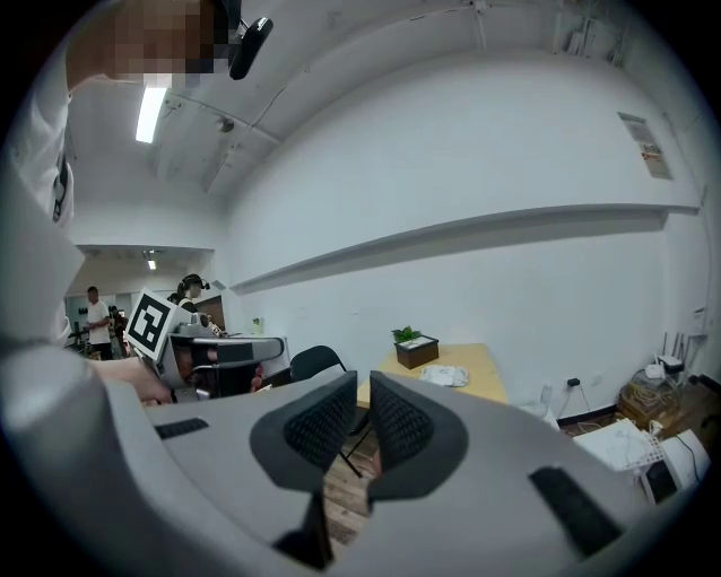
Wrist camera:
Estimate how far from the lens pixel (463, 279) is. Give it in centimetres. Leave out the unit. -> 96.5
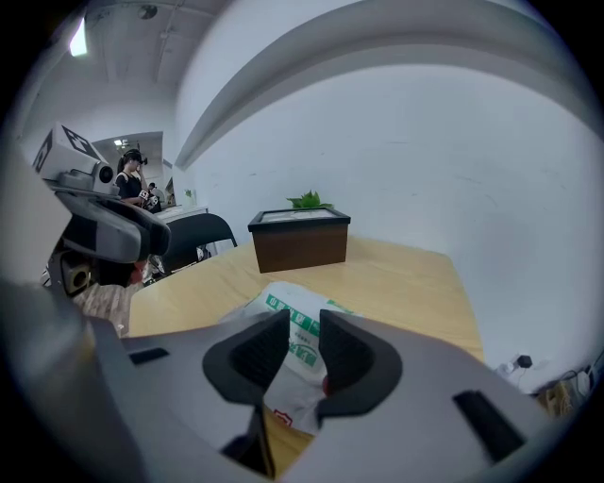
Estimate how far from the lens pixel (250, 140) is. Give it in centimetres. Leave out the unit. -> 68.0
